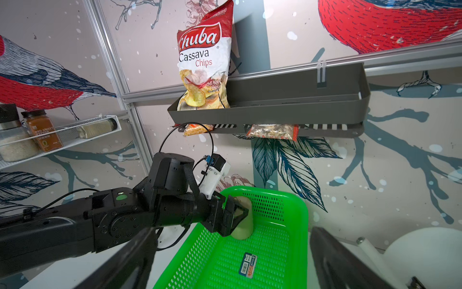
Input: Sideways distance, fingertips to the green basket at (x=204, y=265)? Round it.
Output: For the green basket at (x=204, y=265): 7 centimeters left.
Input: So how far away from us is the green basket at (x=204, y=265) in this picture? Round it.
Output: Depth: 41 centimeters.
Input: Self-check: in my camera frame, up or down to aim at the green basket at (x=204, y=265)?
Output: In the picture, down.
